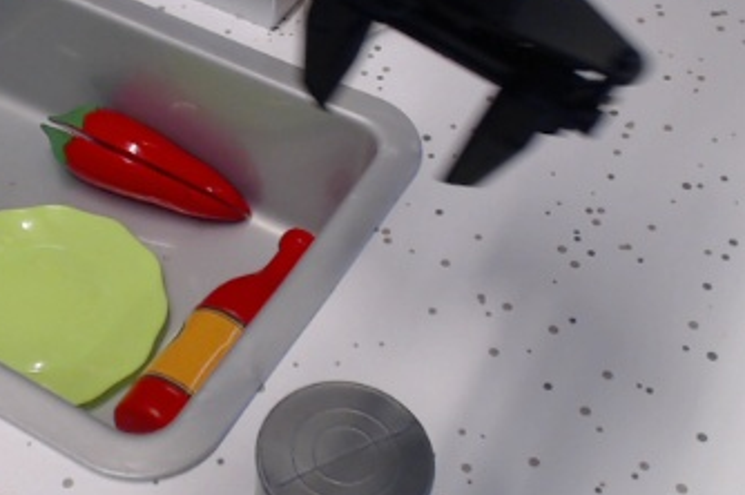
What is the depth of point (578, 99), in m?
0.373
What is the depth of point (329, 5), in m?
0.383
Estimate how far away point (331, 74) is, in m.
0.410
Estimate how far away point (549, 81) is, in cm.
37.0
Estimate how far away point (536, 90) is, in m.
0.368
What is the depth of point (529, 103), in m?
0.368
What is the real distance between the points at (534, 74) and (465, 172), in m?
0.046
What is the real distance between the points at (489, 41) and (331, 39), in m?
0.045
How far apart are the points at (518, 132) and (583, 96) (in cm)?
2.0
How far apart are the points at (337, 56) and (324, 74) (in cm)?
0.8
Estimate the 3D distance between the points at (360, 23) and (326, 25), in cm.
2.1
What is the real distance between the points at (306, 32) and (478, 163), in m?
0.063
